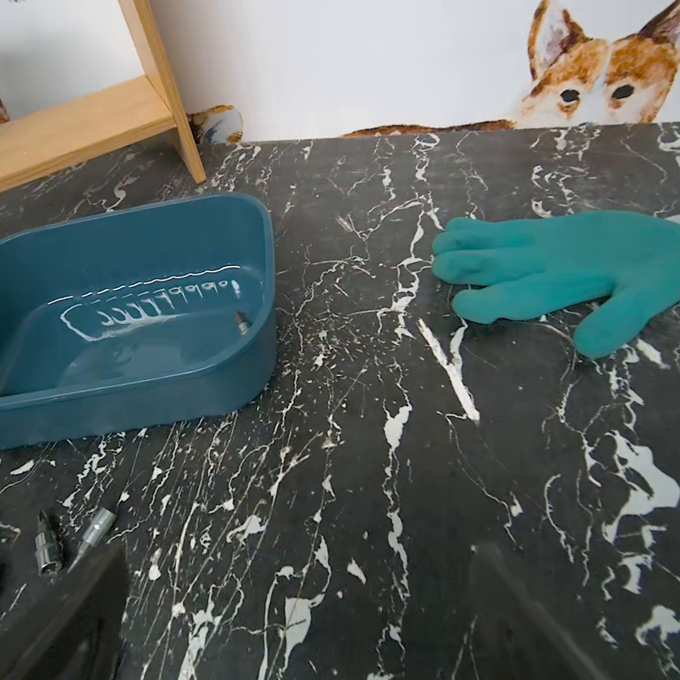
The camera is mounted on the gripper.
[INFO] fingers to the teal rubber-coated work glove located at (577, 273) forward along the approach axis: 20.5 centimetres
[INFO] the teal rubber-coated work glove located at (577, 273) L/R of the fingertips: right
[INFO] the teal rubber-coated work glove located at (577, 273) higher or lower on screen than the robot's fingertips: higher
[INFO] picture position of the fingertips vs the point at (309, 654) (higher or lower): higher
